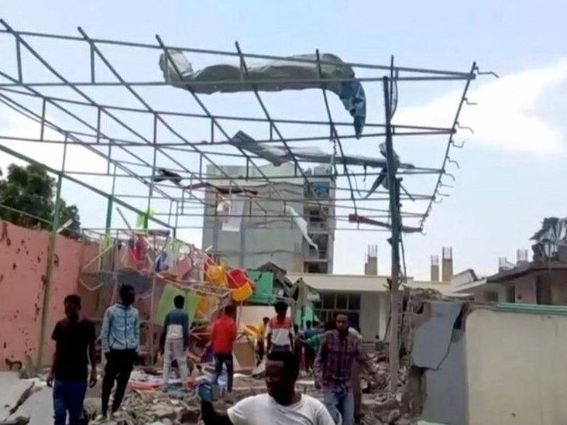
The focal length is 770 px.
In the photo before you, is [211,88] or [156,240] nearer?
[211,88]

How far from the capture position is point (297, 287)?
77.8 feet

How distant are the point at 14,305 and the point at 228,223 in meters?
6.98

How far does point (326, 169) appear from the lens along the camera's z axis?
14612 millimetres

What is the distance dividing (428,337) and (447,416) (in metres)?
1.03

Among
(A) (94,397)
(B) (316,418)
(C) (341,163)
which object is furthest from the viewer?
(C) (341,163)

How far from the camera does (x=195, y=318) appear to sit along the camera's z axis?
1731 cm

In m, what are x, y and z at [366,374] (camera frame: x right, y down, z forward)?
(0.98, 1.91, 9.07)

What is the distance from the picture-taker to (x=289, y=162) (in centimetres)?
1320

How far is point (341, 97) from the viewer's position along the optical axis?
8742 millimetres

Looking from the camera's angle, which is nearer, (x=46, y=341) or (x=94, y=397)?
(x=94, y=397)

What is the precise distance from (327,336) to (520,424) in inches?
143

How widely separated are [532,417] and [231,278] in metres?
9.97

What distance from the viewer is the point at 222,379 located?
36.6 ft

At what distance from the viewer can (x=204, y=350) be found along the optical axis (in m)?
15.8

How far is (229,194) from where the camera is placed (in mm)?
17331

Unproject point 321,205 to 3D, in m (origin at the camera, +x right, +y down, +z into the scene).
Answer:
(0.81, -0.15, 16.48)

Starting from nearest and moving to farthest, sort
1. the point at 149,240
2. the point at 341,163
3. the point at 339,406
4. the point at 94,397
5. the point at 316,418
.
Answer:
the point at 316,418, the point at 339,406, the point at 94,397, the point at 341,163, the point at 149,240

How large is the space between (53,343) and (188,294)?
10.5 ft

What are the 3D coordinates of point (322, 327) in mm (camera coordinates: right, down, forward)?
(698, 2062, 13727)

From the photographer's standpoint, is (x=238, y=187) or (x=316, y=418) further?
(x=238, y=187)

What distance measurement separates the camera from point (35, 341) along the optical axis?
1371cm

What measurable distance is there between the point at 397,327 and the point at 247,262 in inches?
937
